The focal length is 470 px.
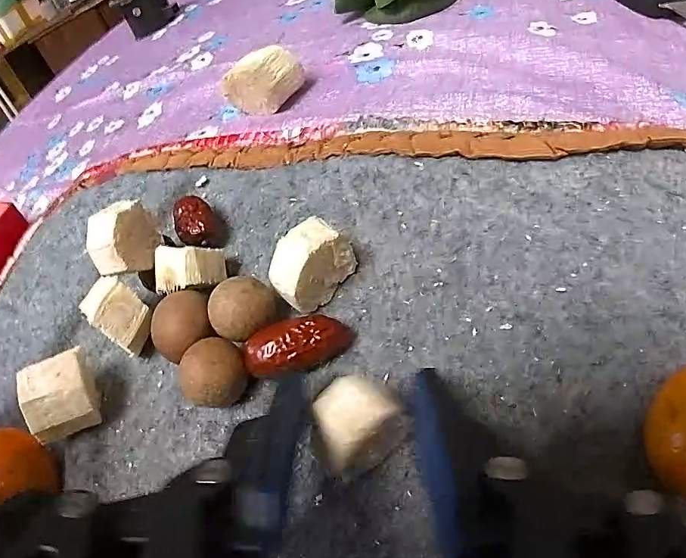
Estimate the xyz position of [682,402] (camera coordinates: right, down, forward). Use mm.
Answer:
(75, 28, 81)

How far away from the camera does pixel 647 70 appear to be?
187 millimetres

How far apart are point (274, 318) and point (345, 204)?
0.058 metres

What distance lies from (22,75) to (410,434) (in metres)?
2.366

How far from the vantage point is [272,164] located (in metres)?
0.203

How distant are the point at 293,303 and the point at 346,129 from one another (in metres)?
0.092

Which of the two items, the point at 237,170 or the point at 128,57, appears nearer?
the point at 237,170

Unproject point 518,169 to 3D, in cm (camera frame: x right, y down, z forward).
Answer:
(6.5, -4.1, 16.2)

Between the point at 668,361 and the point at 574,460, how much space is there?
0.131ft

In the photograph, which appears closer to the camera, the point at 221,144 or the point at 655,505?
the point at 655,505

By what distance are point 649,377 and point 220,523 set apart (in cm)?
11.3

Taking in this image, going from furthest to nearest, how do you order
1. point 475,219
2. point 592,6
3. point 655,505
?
point 592,6 → point 475,219 → point 655,505

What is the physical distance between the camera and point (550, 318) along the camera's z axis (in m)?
0.128

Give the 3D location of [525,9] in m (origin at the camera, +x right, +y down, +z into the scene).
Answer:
(0.122, -0.180, 0.257)

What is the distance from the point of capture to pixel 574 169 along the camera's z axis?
153mm

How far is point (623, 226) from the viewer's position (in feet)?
0.444

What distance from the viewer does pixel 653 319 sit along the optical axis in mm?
115

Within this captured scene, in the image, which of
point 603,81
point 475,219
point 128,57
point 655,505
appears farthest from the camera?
point 128,57

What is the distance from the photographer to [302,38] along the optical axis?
0.998 ft

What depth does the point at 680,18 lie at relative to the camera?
8.37 inches

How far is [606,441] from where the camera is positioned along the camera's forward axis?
0.336 ft

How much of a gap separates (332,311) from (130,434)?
8.4 cm

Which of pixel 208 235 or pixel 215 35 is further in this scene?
pixel 215 35
